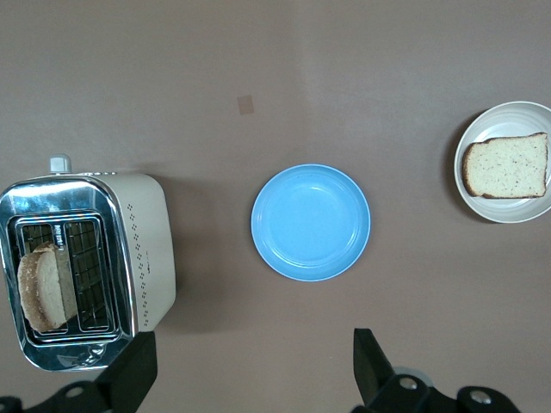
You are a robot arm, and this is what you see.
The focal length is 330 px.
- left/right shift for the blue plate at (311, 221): right by 6.6 cm
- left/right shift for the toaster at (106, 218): left by 19.7 cm
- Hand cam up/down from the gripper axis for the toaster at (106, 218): up
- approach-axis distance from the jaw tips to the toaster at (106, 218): 23.8 cm
